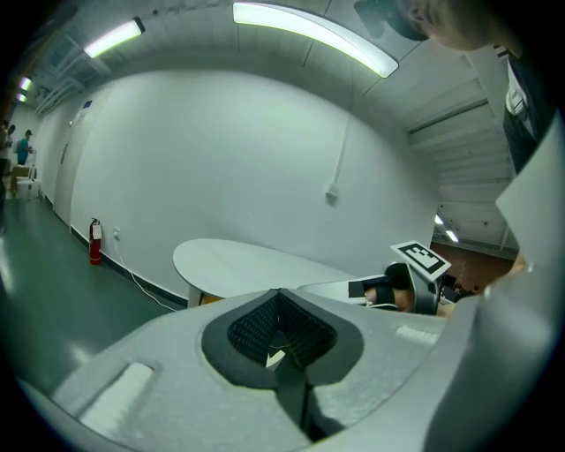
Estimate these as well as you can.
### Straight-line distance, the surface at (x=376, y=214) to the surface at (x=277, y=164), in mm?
970 mm

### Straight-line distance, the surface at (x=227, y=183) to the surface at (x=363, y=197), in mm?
1088 mm

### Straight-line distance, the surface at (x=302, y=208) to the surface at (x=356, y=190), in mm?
506 mm

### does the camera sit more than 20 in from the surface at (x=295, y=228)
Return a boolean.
true

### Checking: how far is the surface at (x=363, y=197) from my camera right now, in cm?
102.6 cm

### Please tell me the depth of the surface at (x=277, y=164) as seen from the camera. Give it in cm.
89.4 cm

